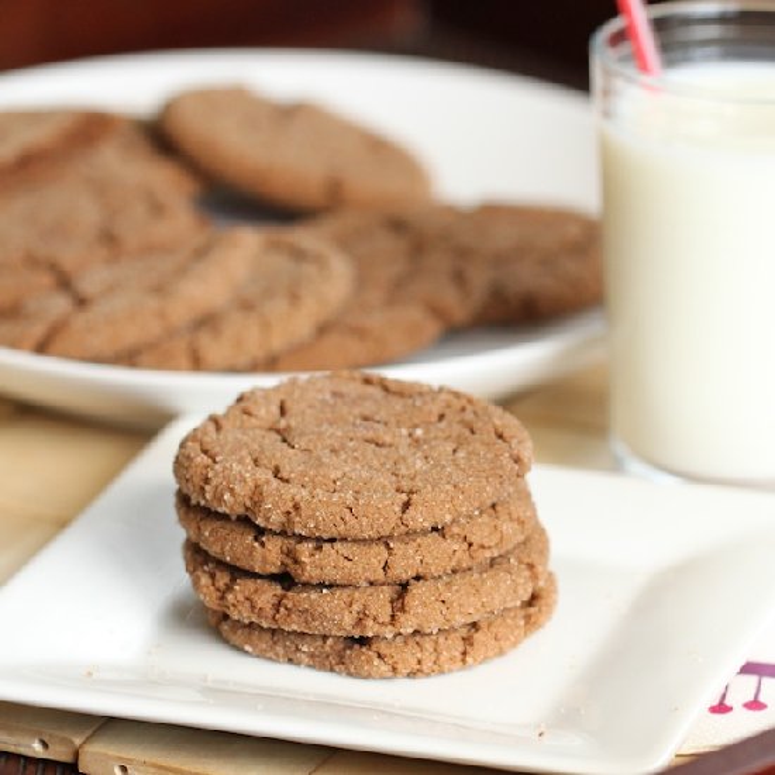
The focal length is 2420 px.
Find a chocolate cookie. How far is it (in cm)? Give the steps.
Pixel: (371, 599)
Edges: (202, 599), (543, 579)
Apparent size = sqrt((543 - 202)^2 + (599 - 579)^2) = 342 px
True size ≈ 7.1 cm
Depth = focal length * true size / apparent size = 2420 * 7.1 / 342 = 50.2 cm
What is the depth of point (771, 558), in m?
0.539
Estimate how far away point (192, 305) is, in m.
0.635
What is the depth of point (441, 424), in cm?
53.1
